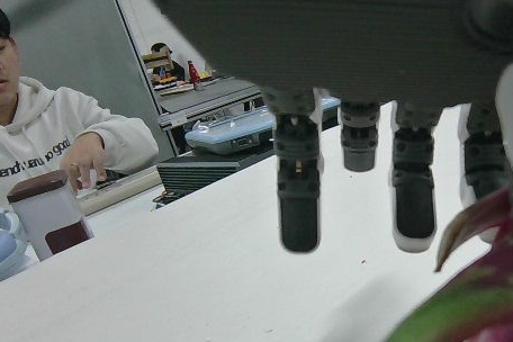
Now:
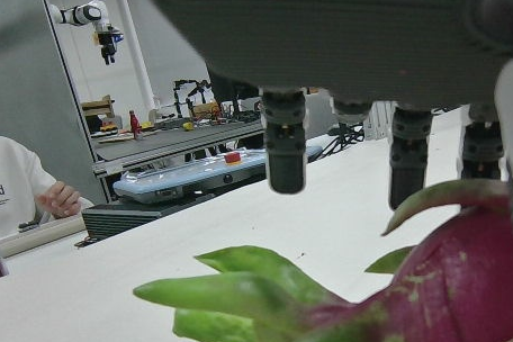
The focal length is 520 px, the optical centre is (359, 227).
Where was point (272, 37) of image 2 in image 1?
on the gripper
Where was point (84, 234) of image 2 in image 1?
[161, 188]
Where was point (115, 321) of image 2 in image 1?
[217, 292]
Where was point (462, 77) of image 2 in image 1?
on the gripper
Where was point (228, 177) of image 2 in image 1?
hidden
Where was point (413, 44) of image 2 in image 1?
on the gripper
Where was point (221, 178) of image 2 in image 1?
hidden
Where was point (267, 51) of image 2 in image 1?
on the gripper
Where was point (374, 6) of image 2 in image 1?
on the gripper
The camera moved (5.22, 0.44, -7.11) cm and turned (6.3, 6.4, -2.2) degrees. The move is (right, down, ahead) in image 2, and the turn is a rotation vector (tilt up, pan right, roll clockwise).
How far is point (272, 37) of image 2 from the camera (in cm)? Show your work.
Match in image 1: it moves with the camera, so can't triangulate
Depth: about 8.6 cm
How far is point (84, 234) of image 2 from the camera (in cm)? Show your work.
Match in image 1: (161, 188)
Lens distortion: small
Without the rotation = (161, 188) rotated by (-6.3, -6.4, 2.2) degrees = (93, 236)
Parallax in x = 93 - 84 = 9 px, too small to triangulate
Depth: about 103.5 cm
